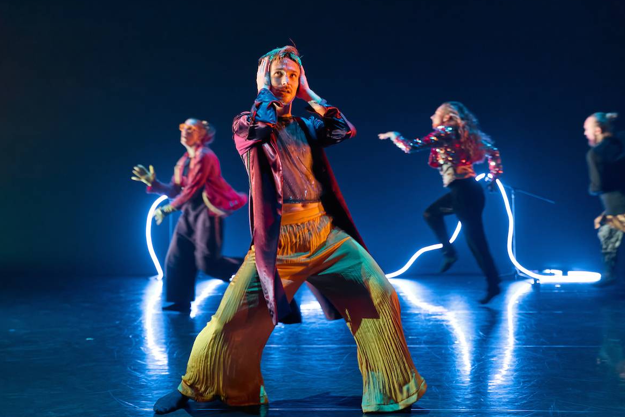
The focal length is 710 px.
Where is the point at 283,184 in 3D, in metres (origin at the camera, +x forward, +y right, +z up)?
(3.20, -0.13, 0.11)

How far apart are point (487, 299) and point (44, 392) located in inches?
155

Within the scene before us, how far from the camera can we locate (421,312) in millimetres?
5894

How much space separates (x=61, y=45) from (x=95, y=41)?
1.46ft

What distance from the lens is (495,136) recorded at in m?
8.55

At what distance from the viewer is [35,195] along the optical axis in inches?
364

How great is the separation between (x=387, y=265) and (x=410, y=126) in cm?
174

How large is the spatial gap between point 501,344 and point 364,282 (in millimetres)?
1805

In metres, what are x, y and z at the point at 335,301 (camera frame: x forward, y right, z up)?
(3.28, 0.11, -0.43)

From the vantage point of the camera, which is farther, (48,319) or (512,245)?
(512,245)

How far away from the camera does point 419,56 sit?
8568 millimetres

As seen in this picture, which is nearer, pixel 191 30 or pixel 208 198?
pixel 208 198

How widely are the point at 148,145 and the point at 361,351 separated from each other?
6439mm

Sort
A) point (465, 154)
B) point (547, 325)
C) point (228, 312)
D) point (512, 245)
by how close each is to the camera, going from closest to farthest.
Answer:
point (228, 312), point (547, 325), point (465, 154), point (512, 245)

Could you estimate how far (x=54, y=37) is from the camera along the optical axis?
901 cm

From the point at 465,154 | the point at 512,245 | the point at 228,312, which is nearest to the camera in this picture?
the point at 228,312

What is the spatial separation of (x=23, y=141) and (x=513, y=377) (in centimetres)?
748

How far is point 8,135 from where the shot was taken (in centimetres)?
918

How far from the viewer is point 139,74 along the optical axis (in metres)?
8.99

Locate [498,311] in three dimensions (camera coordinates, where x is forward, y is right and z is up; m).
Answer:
(5.83, 1.54, -0.85)

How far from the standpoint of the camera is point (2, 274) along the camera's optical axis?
9.05 meters

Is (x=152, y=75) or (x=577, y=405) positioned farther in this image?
(x=152, y=75)

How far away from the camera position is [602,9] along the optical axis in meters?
8.32
